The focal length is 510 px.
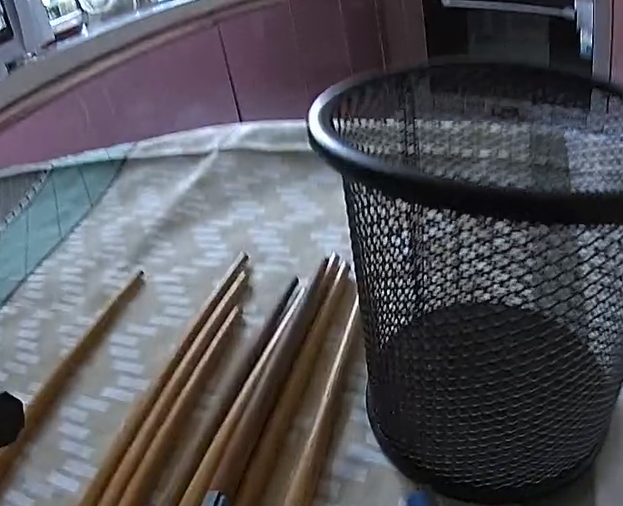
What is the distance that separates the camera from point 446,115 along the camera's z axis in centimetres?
13.7

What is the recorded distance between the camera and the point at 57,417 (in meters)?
0.179

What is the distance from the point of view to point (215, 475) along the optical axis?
0.460 feet

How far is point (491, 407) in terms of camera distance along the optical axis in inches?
4.20

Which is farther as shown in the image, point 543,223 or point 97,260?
point 97,260

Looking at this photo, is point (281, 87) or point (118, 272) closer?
point (118, 272)

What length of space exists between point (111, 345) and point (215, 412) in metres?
0.072

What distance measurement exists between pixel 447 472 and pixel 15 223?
0.352m

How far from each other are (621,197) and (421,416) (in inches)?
2.99

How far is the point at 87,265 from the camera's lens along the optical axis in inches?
10.54

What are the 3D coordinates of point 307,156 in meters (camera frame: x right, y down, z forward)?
(-0.003, -0.059, 0.310)

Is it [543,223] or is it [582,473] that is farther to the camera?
[582,473]

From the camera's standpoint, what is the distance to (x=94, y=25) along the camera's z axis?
1.290 m

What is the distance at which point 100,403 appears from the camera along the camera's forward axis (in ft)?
0.595

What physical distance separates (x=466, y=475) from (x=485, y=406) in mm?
29

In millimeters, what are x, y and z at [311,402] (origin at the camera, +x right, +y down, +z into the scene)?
(0, 49, 165)

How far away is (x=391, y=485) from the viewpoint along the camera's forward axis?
0.134 metres

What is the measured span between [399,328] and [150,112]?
0.915 meters

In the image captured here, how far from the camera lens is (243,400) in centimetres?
16.5

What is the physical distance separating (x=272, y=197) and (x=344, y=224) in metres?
0.054

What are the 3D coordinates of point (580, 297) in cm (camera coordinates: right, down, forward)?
(4.9, 0.6, 8.5)

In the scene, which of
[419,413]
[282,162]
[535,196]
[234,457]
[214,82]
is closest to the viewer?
[535,196]

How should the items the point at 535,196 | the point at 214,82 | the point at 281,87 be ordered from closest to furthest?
the point at 535,196
the point at 214,82
the point at 281,87
